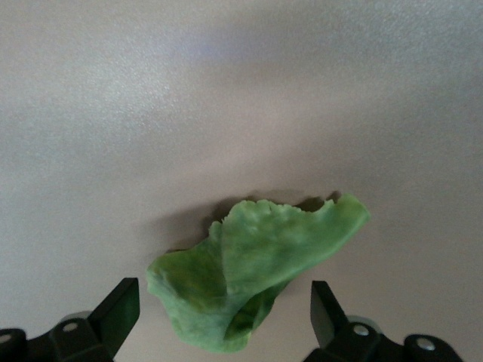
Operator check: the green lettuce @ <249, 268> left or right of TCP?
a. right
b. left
a
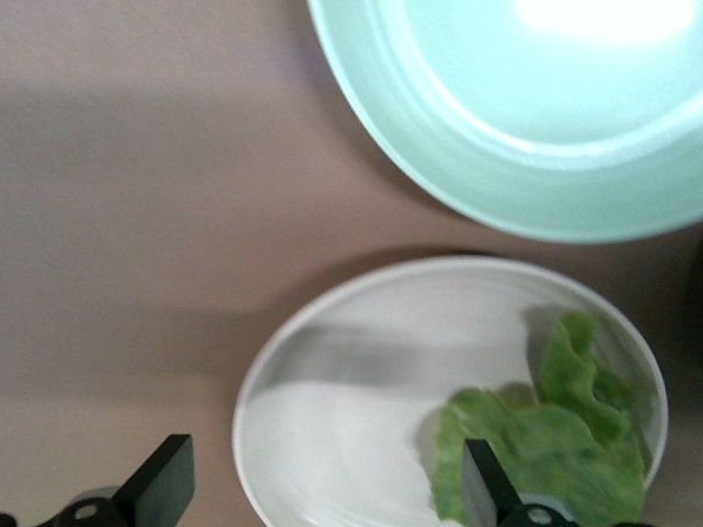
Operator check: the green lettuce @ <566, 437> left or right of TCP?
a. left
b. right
b
